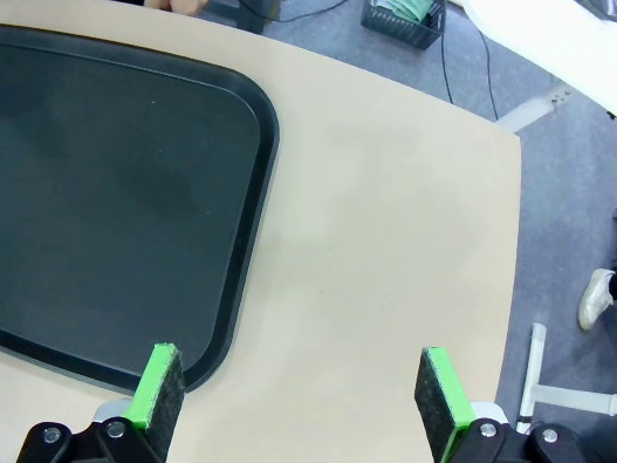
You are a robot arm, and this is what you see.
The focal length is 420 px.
Query: How far away from the viewer does the table at 386,227 sit (centimeters)?
Result: 35.6
Query: What's the camera's distance to the surface at 578,176 (centimeters)?
Result: 144.1
Query: hey which is further back, the surface at 42,236 or the surface at 516,96
Result: surface at 516,96
